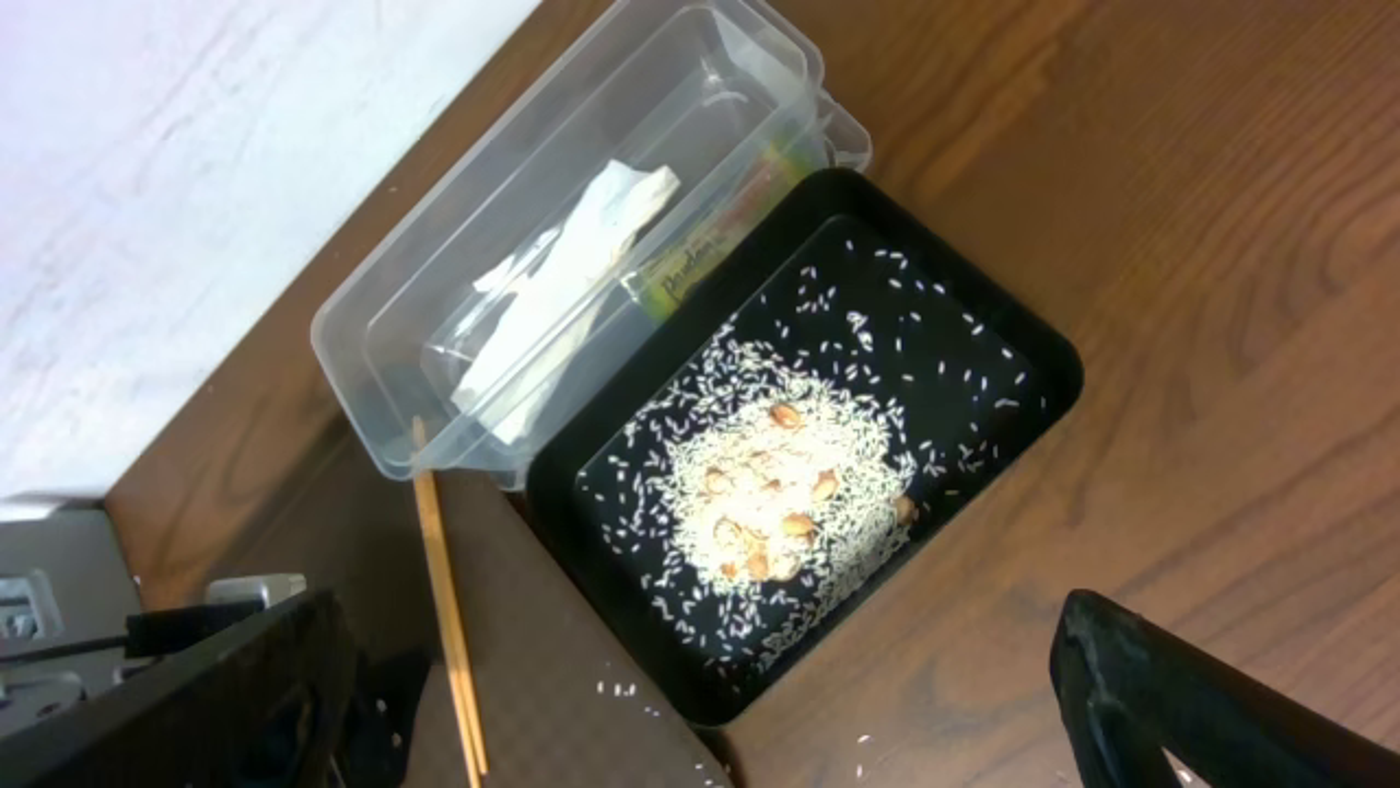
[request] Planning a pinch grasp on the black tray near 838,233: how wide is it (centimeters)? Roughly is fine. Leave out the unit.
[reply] 19
